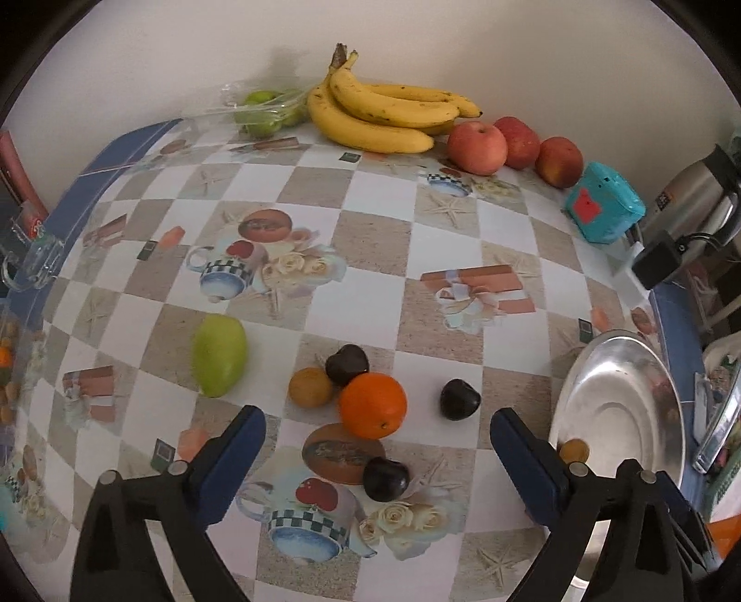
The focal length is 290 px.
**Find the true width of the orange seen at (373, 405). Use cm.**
4 centimeters

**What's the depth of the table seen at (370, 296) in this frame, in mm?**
213 millimeters

